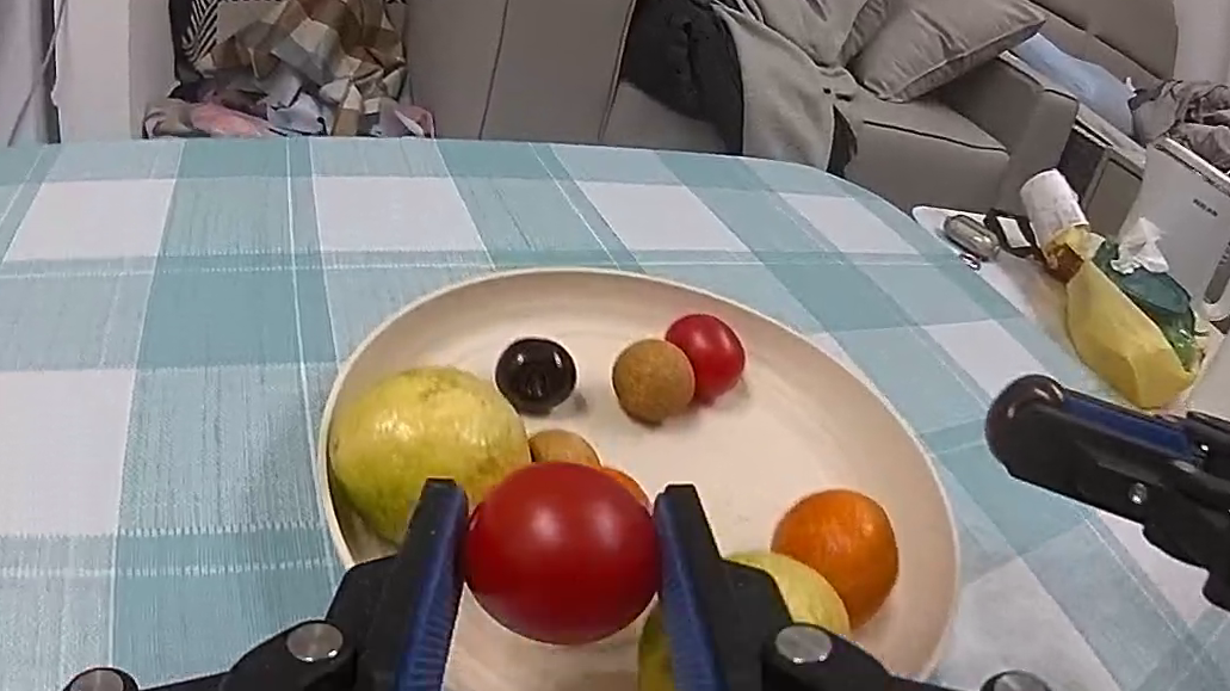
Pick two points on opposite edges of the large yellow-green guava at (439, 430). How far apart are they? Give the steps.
Physical size ~ 4.8 cm
Opposite edges: (332, 487), (503, 397)
Apparent size = sqrt((503 - 332)**2 + (487 - 397)**2) = 193 px
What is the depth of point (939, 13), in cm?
128.7
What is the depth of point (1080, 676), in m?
0.186
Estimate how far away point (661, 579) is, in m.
0.109
